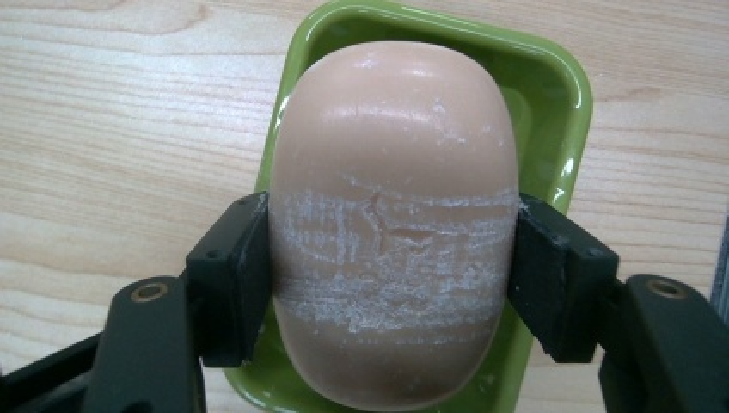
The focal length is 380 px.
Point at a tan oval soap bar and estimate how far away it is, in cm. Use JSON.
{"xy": [396, 195], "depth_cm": 6.9}
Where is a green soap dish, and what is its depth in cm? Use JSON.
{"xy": [537, 73], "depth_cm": 11.1}
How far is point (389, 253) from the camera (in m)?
0.072
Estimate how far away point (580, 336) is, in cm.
7.1
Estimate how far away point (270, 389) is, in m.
0.111
